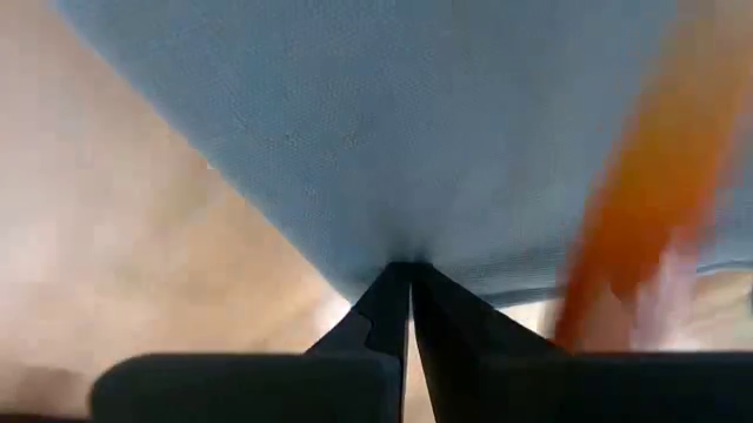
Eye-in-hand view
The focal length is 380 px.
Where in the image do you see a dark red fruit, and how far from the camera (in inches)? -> not visible
